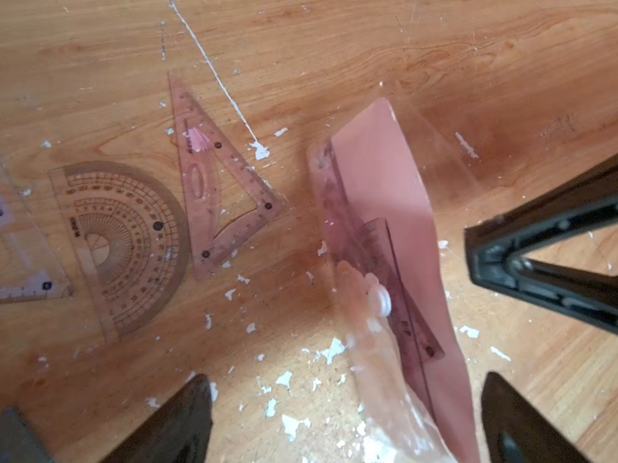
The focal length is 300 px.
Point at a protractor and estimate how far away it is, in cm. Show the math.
Position in the image: (130, 242)
Edge pixels: (104, 161), (159, 311)
Size in pixels = sqrt((159 - 104)^2 + (311 - 161)^2) = 160 px
True size ≈ 9.1 cm
Depth = focal length * true size / size in pixels = 300 * 9.1 / 160 = 17.1 cm
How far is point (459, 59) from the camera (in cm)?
28.5
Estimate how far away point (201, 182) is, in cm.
19.2
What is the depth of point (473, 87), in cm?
28.1
